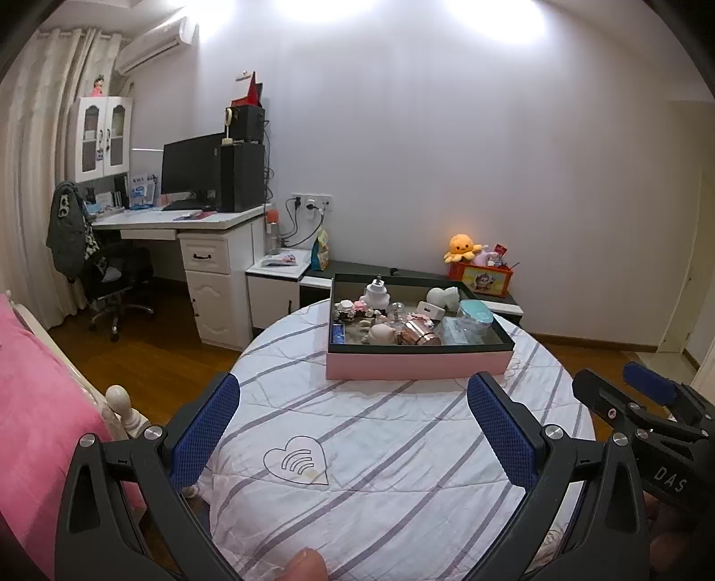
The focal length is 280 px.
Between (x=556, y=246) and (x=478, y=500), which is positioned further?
(x=556, y=246)

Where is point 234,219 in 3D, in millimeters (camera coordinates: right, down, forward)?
(-542, -350, 1177)

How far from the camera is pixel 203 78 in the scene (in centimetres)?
125.4

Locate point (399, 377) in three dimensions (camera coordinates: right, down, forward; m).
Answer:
(0.068, 0.117, 0.369)

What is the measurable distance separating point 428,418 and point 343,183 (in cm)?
141.7

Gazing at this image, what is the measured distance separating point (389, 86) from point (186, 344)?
6.202 ft

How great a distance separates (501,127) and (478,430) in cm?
159.3

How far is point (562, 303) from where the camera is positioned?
153.9cm

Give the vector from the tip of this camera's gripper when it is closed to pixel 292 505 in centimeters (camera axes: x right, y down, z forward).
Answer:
(-5.4, 16.1, 6.5)

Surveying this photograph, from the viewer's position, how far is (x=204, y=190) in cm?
143.6

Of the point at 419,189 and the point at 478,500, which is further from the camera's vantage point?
the point at 419,189

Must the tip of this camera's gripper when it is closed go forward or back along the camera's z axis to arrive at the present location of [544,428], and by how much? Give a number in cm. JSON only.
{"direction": "back", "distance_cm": 6.7}

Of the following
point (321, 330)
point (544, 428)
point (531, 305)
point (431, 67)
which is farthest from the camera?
point (531, 305)

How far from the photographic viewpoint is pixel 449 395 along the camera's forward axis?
1.131 ft

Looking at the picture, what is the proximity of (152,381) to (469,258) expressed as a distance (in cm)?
178.7

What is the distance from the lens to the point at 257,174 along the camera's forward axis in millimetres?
1366

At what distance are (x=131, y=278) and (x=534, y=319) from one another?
275.4 centimetres

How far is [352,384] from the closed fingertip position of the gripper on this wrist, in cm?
24.4

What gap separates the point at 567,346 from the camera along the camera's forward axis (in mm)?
1628

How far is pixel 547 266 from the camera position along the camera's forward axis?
1465 mm

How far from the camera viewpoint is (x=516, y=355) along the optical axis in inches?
16.56

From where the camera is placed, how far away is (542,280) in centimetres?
151.0

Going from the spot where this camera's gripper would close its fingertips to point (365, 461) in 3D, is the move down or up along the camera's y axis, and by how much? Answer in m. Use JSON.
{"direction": "down", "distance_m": 0.140}

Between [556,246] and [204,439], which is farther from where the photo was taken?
[556,246]

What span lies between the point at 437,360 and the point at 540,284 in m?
1.64

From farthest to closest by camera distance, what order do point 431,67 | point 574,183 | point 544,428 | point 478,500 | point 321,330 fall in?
1. point 574,183
2. point 431,67
3. point 321,330
4. point 478,500
5. point 544,428

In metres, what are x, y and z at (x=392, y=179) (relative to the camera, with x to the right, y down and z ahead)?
(0.233, -0.638, 1.431)
